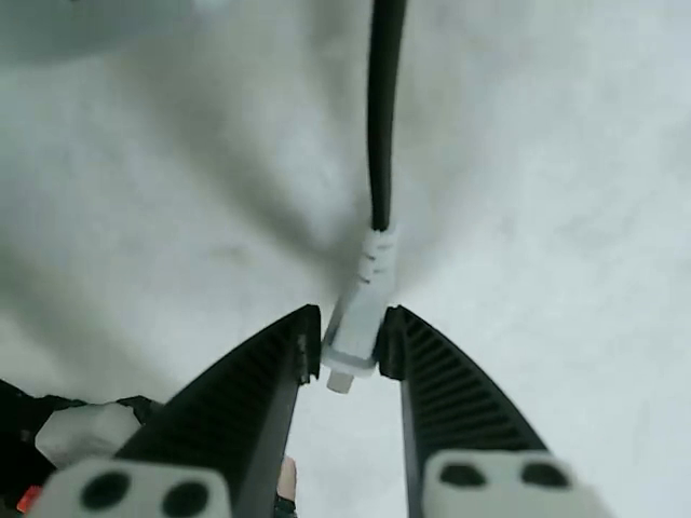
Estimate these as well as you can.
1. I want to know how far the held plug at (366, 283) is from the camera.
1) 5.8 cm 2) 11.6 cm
2)
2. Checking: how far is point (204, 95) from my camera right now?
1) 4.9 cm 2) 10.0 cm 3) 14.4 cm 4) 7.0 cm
2)
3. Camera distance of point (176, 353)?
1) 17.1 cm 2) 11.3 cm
1)
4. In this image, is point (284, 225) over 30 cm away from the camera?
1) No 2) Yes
1)
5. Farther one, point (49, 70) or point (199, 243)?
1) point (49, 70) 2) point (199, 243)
2)
